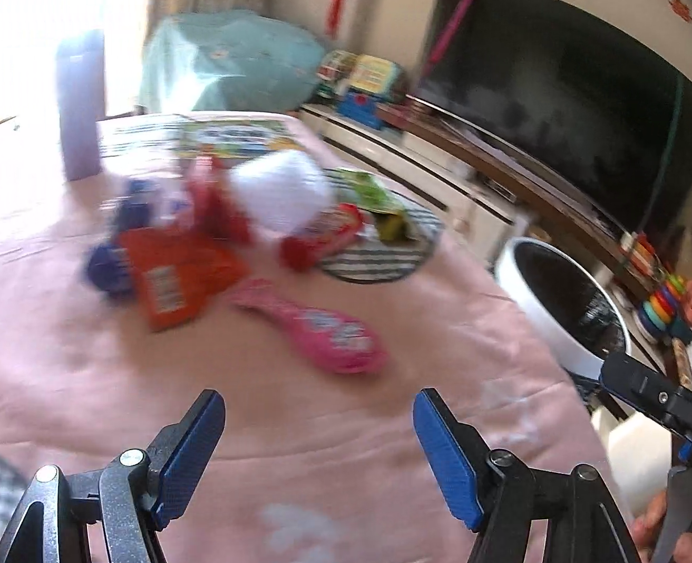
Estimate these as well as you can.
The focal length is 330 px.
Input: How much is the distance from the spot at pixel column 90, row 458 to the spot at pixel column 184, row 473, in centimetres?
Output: Looks like 9.9 centimetres.
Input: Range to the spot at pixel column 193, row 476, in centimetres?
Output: I'd estimate 7.2 centimetres.
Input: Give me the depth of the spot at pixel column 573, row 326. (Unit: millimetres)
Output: Somewhere near 374 millimetres.
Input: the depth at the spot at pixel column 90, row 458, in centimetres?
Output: 10.7 centimetres, roughly.
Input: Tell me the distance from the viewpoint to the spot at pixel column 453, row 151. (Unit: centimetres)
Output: Depth: 109.0 centimetres.
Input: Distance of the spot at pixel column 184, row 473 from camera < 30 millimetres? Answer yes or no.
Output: No.
